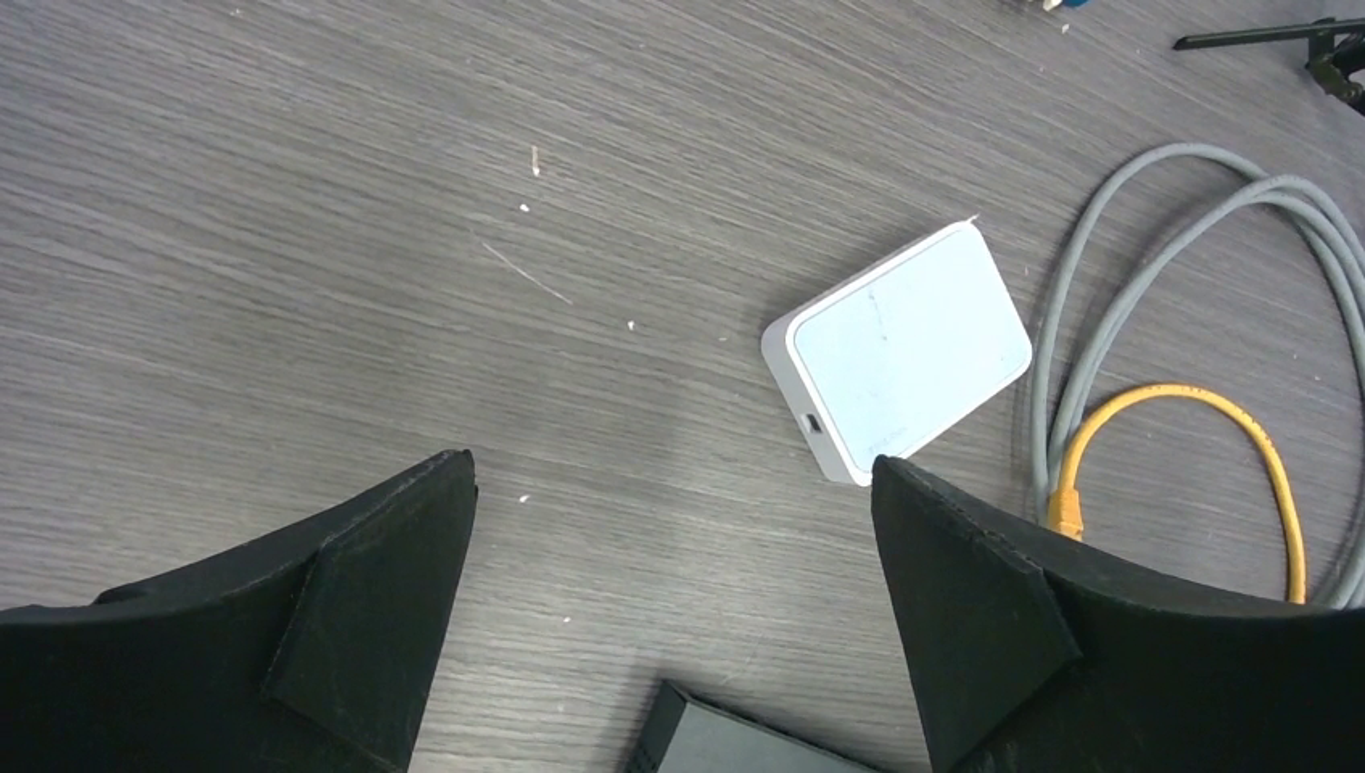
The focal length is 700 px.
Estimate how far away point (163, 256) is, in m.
0.208
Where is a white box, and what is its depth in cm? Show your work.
Pixel: (902, 347)
Endpoints: (858, 275), (945, 429)
Size in pixels = √((945 − 858)² + (429 − 275)²) = 177 px
True size ≈ 7.0 cm
Distance = focal length × true size ÷ size in pixels = 700 × 7.0 ÷ 177 = 27.7 cm
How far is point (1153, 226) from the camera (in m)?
0.350
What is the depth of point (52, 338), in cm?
19.9
